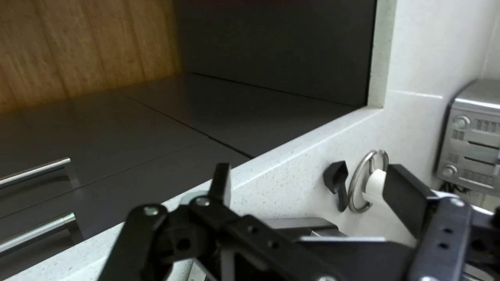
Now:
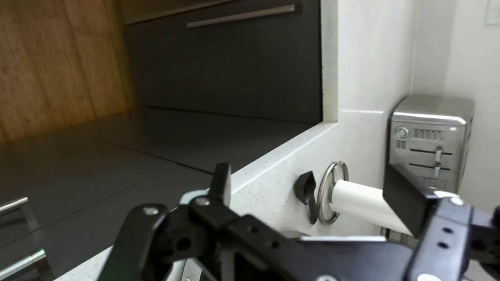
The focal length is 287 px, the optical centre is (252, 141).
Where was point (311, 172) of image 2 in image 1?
[343, 162]
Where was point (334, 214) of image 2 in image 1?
[367, 203]
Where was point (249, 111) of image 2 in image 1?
[289, 87]
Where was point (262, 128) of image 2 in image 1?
[300, 106]
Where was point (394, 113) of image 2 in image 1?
[456, 99]
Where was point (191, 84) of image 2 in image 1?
[234, 54]
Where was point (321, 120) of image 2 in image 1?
[365, 104]
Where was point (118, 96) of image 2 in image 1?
[166, 61]
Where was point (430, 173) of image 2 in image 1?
[488, 170]
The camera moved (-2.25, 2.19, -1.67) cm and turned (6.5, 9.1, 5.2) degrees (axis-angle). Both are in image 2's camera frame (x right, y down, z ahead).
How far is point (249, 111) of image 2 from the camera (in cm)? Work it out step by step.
Same point in image 1: (289, 87)
Lens distortion: small
Without the rotation = (289, 87) rotated by (-6.5, -9.1, -5.2) degrees = (240, 119)
Shift in x = 240 − 249 = -9 px, too small to triangulate
Depth ≈ 74.3 cm
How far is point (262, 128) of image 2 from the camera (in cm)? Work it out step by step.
Same point in image 1: (300, 106)
Lens distortion: small
Without the rotation = (300, 106) rotated by (-6.5, -9.1, -5.2) degrees = (252, 137)
Shift in x = 252 − 262 = -10 px
Pixels from centre = 252 − 252 = 0 px
Depth = (focal length × move right − pixels from centre × move ahead) / shift = (287 × (-2.25) − 0 × (-1.67)) / (-10) = (-645.75 − 0) / (-10) = -645.75 / (-10) = 64.6 cm
